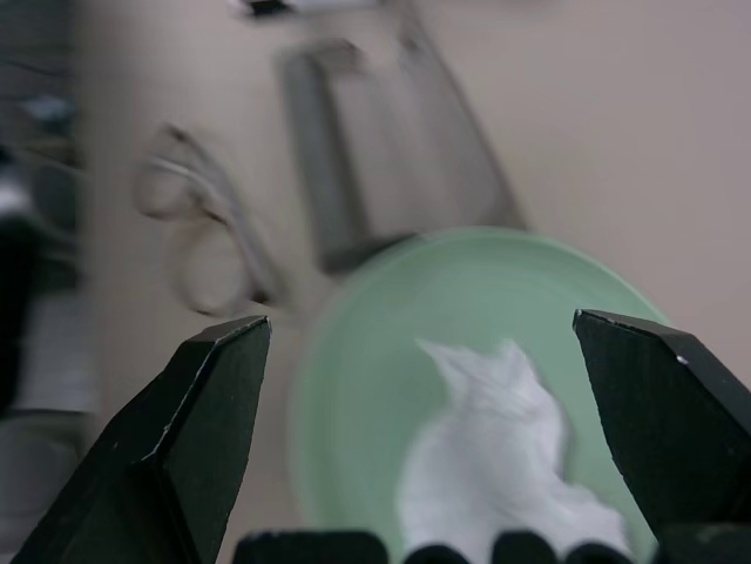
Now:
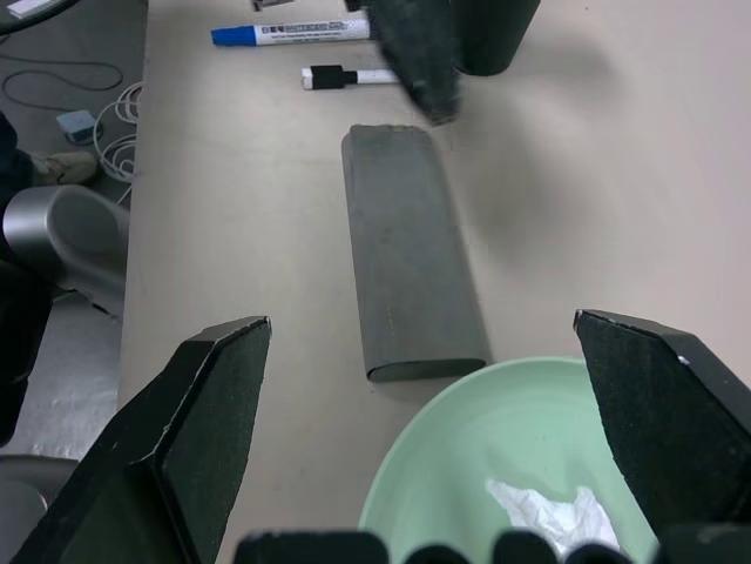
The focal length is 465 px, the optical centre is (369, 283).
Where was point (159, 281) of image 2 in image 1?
[125, 228]
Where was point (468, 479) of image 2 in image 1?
[434, 367]
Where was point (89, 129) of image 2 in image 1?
[60, 114]
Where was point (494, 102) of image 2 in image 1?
[437, 13]
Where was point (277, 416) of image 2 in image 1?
hidden
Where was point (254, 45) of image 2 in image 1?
out of view
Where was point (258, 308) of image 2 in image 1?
[223, 240]
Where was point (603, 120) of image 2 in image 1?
[551, 16]
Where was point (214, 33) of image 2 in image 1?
out of view
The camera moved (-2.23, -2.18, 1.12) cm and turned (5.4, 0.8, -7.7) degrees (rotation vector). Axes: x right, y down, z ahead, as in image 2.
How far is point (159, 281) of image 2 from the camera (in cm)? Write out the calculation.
Match in image 1: (125, 228)
Lens distortion: small
With the camera's turn undone = (125, 228) rotated by (-5.4, -0.8, 7.7) degrees = (126, 239)
Parallax in y = 239 - 281 = -42 px
Pixels from centre = 239 - 283 = -44 px
Depth = (focal length * move down - pixels from centre * move ahead) / parallax = (465 * (-2.18) - (-44) * 1.12) / (-42) = (-1013.7 - (-49.28)) / (-42) = -964.42 / (-42) = 23.0 cm
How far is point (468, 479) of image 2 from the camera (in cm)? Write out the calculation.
Match in image 1: (434, 367)
Lens distortion: small
With the camera's turn undone = (434, 367) rotated by (-5.4, -0.8, 7.7) degrees = (414, 421)
Parallax in y = 421 - 479 = -58 px
Pixels from centre = 421 - 283 = 138 px
Depth = (focal length * move down - pixels from centre * move ahead) / parallax = (465 * (-2.18) - 138 * 1.12) / (-58) = (-1013.7 - 154.56) / (-58) = -1168.26 / (-58) = 20.1 cm
